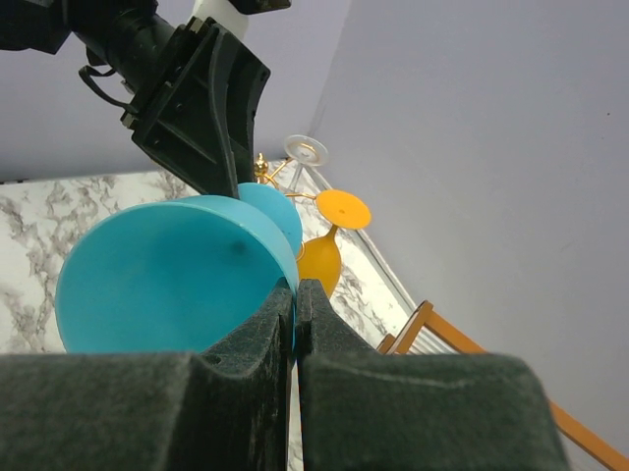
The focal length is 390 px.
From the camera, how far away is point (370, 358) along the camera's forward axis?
0.035 metres

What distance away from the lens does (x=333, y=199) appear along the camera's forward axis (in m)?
0.507

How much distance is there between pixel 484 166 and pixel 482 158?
0.56 inches

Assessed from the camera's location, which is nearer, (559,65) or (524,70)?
(559,65)

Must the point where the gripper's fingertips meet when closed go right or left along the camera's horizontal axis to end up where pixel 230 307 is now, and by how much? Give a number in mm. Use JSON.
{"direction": "left", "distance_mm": 30}

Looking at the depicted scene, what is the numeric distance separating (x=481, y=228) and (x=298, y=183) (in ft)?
1.563

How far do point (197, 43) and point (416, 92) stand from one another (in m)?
0.585

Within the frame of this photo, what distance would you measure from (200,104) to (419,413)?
10.89 inches

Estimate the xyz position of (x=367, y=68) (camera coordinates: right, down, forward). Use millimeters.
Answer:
(112, -375, 853)

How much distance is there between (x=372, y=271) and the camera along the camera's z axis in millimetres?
878

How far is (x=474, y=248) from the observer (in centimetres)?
71.4

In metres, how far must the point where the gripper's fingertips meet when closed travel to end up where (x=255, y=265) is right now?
0.026

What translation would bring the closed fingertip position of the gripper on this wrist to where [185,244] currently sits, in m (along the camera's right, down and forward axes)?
(-0.046, -0.015, 0.007)

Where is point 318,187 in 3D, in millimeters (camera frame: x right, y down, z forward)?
(7, -130, 1022)

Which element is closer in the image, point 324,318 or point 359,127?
point 324,318

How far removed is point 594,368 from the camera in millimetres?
577

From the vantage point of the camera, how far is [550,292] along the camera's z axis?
2.003ft

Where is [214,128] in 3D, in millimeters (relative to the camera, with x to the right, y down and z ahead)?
(-71, -76, 268)

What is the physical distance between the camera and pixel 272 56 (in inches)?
33.33

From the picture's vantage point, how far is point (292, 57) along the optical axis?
2.864 ft

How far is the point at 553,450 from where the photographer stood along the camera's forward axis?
0.099ft

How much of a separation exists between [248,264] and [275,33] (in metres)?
0.784

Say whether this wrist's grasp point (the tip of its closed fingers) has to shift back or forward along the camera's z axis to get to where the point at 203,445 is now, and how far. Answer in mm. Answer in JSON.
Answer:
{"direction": "back", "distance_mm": 115}

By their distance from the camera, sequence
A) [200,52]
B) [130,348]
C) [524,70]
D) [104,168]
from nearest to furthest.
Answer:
[130,348] < [200,52] < [524,70] < [104,168]

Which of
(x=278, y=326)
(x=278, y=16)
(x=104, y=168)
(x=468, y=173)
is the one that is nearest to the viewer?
(x=278, y=326)

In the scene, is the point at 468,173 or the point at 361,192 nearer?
the point at 468,173
